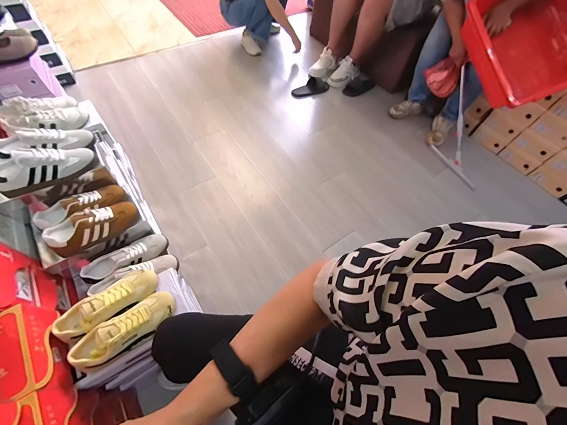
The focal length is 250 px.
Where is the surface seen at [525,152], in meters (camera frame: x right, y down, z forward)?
(1.294, -0.323, 1.321)

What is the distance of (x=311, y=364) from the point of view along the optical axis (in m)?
0.371

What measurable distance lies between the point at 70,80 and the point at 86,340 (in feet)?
5.422

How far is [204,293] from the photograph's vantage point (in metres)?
0.970

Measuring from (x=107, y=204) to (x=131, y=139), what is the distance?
76.8 centimetres

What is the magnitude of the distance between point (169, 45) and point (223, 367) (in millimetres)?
2247

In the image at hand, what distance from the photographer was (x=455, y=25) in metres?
1.169

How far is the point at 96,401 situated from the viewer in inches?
23.97

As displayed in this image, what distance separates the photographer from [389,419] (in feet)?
0.570

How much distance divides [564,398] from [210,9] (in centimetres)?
288.2

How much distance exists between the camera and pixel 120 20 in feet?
6.389

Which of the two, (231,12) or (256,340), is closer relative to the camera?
(256,340)

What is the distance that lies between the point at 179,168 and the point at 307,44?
1.464 m

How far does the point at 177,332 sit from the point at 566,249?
22.61 inches

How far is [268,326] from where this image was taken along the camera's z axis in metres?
0.276

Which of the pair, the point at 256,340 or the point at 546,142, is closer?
the point at 256,340

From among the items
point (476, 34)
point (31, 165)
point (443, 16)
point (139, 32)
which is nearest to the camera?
point (31, 165)

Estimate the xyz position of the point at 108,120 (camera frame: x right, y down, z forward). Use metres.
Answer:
(-0.983, -0.519, 1.391)

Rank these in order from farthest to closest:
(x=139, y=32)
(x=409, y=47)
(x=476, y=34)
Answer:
(x=139, y=32), (x=409, y=47), (x=476, y=34)

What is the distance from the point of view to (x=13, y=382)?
463 mm

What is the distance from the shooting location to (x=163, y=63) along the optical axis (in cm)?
169.5

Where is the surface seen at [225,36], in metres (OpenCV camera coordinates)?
(-0.451, -1.361, 1.912)

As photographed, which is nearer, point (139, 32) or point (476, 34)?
point (476, 34)
